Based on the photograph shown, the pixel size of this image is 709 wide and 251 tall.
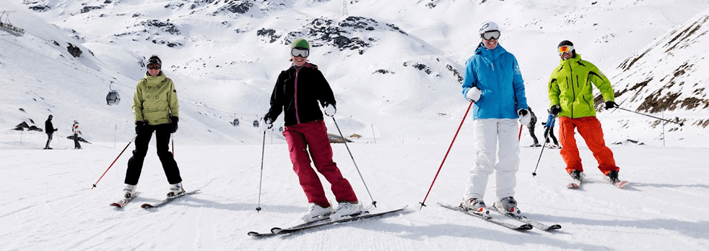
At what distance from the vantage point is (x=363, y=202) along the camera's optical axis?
487cm

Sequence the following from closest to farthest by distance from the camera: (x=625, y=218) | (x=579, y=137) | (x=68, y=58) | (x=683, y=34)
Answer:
(x=625, y=218), (x=579, y=137), (x=683, y=34), (x=68, y=58)

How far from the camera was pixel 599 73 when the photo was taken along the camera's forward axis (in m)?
5.43

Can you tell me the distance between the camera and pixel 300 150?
4.06 meters

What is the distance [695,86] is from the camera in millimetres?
16953

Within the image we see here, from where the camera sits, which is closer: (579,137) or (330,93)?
(330,93)

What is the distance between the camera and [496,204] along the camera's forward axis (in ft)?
13.2

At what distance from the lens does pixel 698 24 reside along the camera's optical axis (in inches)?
1005

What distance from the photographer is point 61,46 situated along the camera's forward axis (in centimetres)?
4947

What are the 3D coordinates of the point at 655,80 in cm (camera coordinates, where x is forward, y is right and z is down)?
(2141, 1673, -254)

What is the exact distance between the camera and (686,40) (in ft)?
78.2

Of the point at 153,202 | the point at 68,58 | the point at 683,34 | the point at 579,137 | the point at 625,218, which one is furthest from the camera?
the point at 68,58

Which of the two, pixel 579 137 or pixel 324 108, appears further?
pixel 579 137

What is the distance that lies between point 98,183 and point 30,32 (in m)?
56.3

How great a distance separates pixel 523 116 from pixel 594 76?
2420 millimetres

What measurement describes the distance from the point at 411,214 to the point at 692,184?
13.4 feet

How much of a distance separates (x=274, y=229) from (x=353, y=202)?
2.90ft

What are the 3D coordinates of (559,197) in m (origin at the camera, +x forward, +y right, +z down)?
(4.67, 2.49, 0.88)

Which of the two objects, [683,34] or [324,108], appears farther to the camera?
[683,34]

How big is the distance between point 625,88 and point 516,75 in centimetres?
2504

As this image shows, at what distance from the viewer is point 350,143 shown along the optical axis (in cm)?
2434

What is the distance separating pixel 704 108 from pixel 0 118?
34503mm

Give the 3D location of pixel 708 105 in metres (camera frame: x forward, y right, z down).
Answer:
(14.87, 13.69, -0.77)
